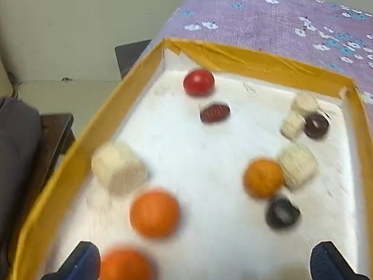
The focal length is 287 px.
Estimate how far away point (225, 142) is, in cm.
26.0
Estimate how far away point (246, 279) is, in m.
0.180
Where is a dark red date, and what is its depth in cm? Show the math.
Location: (215, 112)
Endpoints: (200, 116), (230, 110)
Size in the image = sqrt((230 - 200)^2 + (116 - 110)^2) = 31 px
True size: about 2.9 cm
Depth = focal length * true size / size in the image = 287 * 2.9 / 31 = 26.8 cm
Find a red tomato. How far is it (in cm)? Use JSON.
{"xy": [199, 82], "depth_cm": 28.4}
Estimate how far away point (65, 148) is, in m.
0.696
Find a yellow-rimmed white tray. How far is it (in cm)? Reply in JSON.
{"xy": [367, 147], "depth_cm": 22.3}
